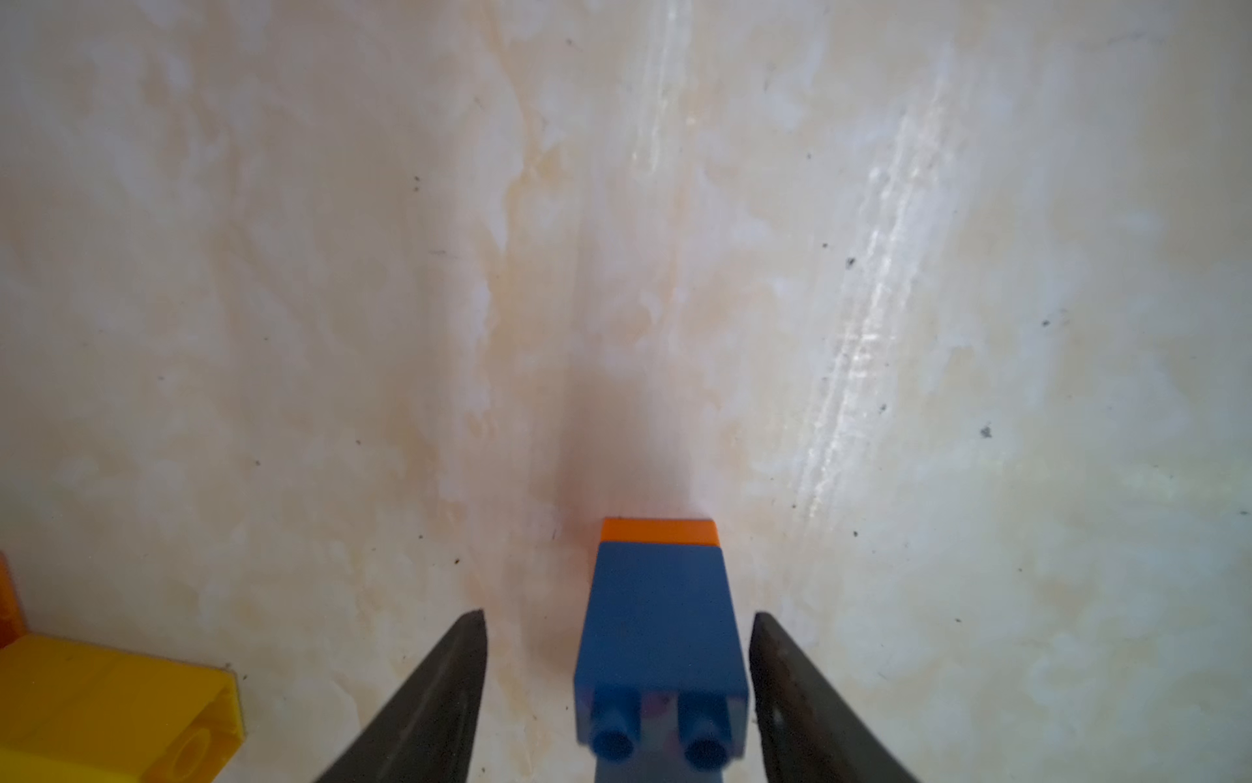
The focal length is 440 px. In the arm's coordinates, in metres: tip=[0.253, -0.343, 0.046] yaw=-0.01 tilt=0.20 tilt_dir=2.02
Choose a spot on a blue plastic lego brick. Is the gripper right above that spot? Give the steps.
Blue plastic lego brick: pixel (658, 675)
Spot straight below the gripper: (617, 631)
Offset right in the picture ≈ 0.008 m
Offset up in the picture ≈ 0.005 m (measured in the arm's xy plane; from this camera angle, the point appears below the landing spot)
Picture right, in the arm's axes = (cos(yaw), sin(yaw)) = (cos(-0.01), sin(-0.01)) = (1.000, -0.010)
Picture up, in the arm's axes = (-sin(yaw), cos(yaw)) = (0.010, 1.000)
Move = offset right × picture right + offset up × picture up = 0.008 × (1.000, -0.010) + 0.005 × (0.010, 1.000) = (0.008, 0.005) m
Goal = tip + move = (0.253, -0.343) + (0.008, 0.005) = (0.261, -0.338) m
Length of the move = √(0.008² + 0.005²) = 0.009 m
Lined up (within 0.02 m)? 0.009 < 0.02, so yes
